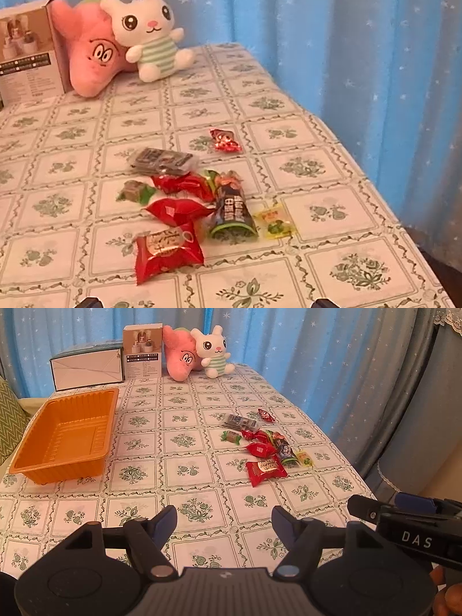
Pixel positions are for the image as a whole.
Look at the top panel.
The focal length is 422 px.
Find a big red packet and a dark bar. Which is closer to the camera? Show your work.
Big red packet: at (166, 250), depth ~ 36.7 cm
Dark bar: at (231, 215), depth ~ 41.6 cm
Comparison: 36.7 < 41.6
Closer: big red packet
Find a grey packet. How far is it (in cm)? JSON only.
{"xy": [161, 160], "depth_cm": 50.2}
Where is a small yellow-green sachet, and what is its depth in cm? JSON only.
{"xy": [276, 223], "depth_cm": 40.7}
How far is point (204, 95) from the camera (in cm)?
68.5
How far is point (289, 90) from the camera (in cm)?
103.9
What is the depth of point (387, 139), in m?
1.083
